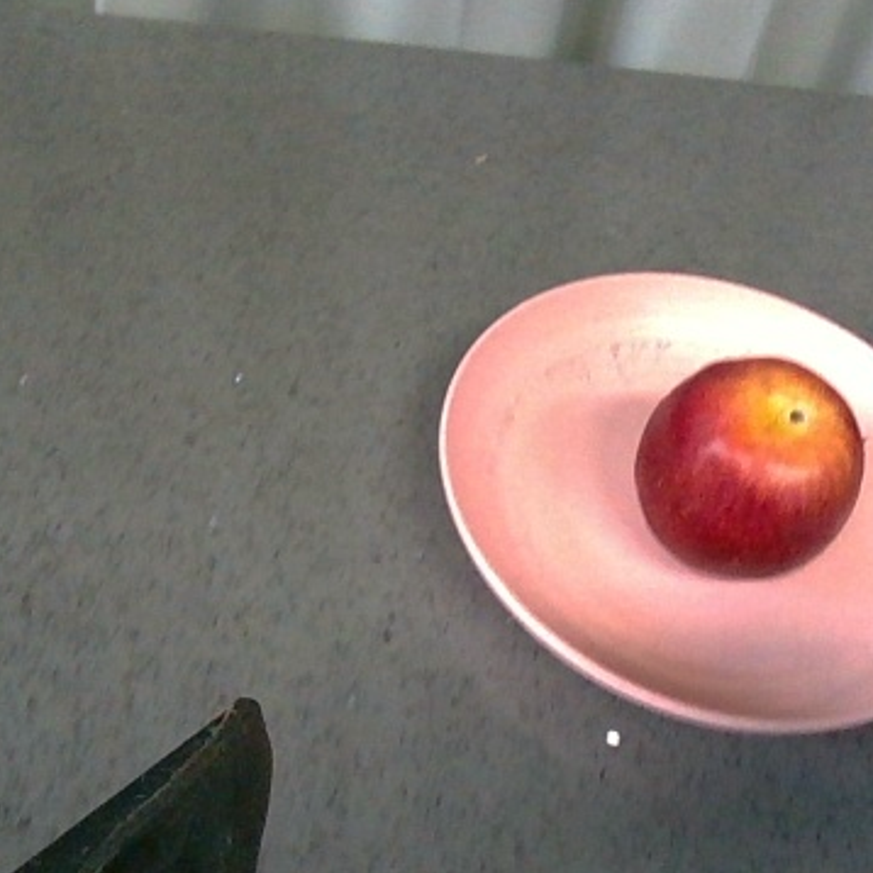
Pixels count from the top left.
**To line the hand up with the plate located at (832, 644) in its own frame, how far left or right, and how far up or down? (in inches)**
To line the gripper up with the plate located at (832, 644) in its own frame, it should move 4 inches right and 6 inches down.

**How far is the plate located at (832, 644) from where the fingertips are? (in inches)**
The plate is located 11 inches from the end effector's fingertips.

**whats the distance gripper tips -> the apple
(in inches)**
The gap between the jaw tips and the apple is about 9 inches.

